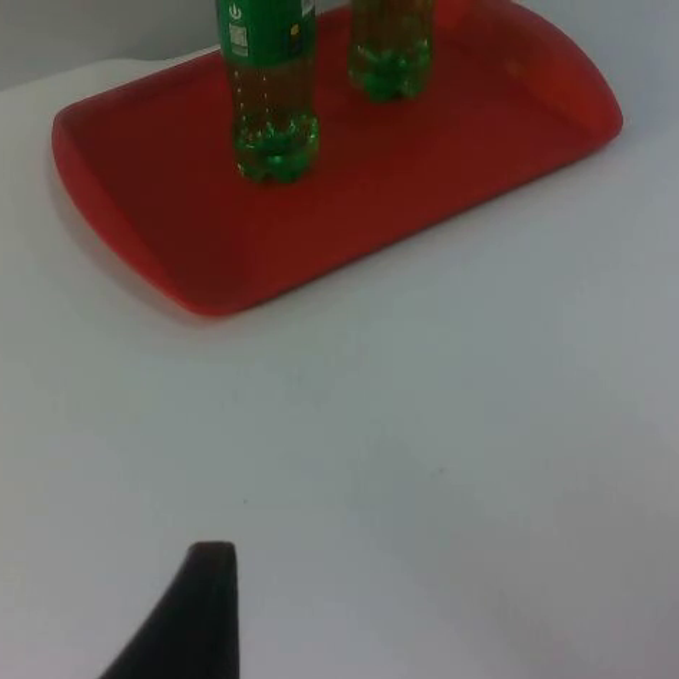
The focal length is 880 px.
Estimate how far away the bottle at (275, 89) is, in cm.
56.8
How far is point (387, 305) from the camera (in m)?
0.542
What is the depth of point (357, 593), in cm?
42.1
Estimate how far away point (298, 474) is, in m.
0.466
